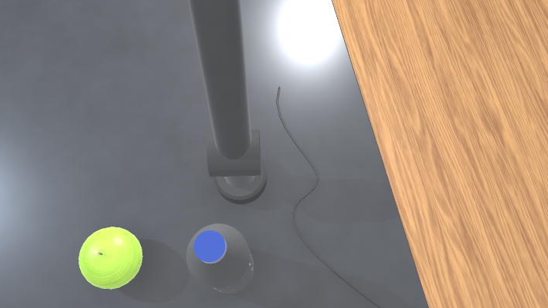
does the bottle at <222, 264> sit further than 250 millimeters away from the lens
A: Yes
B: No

A

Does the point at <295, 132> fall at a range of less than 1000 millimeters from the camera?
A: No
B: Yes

B

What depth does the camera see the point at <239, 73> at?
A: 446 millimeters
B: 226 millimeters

A

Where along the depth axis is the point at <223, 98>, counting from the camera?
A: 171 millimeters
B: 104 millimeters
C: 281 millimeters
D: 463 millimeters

D

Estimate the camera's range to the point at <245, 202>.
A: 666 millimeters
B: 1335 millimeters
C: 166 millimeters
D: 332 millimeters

A

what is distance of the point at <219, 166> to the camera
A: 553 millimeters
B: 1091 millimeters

A

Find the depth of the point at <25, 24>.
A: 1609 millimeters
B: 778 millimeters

B

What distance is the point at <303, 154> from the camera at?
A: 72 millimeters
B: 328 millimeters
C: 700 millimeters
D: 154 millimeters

C

